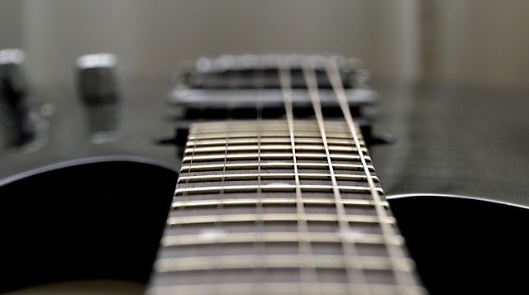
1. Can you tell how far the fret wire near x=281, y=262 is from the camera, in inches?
The depth is 8.5 in.
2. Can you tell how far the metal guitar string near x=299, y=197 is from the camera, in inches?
The depth is 9.8 in.
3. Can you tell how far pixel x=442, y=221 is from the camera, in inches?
The depth is 11.1 in.
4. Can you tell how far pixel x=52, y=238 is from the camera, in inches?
The depth is 12.9 in.
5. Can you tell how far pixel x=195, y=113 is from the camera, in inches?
The depth is 14.0 in.
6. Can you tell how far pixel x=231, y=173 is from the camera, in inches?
The depth is 10.5 in.
